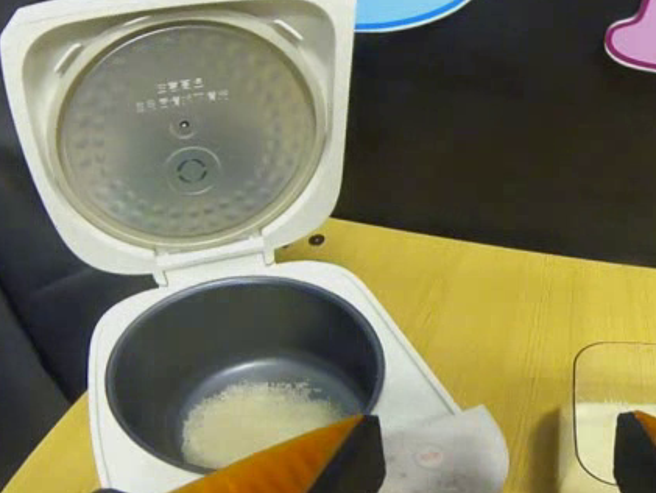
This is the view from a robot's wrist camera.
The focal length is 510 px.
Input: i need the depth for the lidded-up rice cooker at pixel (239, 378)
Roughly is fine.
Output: Looks like 46 cm.
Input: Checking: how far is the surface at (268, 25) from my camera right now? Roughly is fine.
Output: Estimated at 31 cm.
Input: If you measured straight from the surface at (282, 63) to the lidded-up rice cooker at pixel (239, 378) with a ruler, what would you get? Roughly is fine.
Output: About 31 cm apart.
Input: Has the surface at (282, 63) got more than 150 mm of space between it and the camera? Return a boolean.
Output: true
